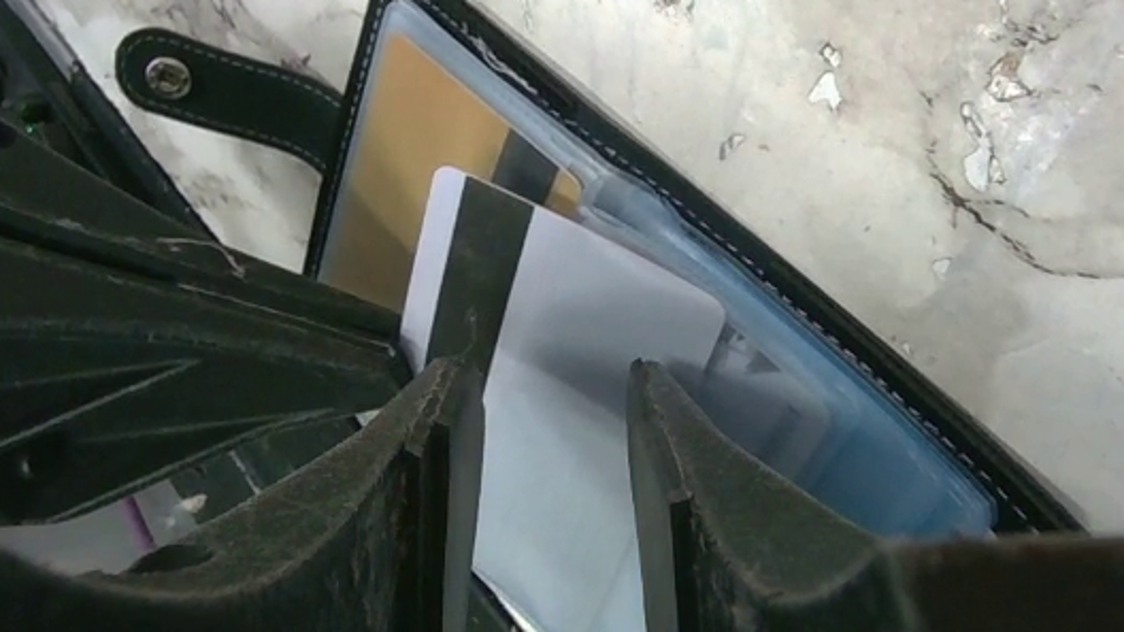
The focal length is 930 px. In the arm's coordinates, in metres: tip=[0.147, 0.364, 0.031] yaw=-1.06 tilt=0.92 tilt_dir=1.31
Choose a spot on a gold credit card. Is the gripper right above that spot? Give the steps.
Gold credit card: pixel (426, 128)
Spot straight below the gripper: (602, 360)
Error right in the image ≈ -0.047 m
Error up in the image ≈ 0.035 m
Image right, in the arm's axes = (cos(yaw), sin(yaw)) = (cos(-1.06), sin(-1.06)) = (0.489, -0.872)
Image up, in the arm's axes = (-sin(yaw), cos(yaw)) = (0.872, 0.489)
Move = error right × image right + error up × image up = -0.047 × (0.489, -0.872) + 0.035 × (0.872, 0.489) = (0.008, 0.058) m
New position = tip + move = (0.147, 0.364) + (0.008, 0.058) = (0.155, 0.422) m
Distance to move = √(0.008² + 0.058²) = 0.059 m
Lined up (within 0.02 m)? 0.059 ≥ 0.02, so no
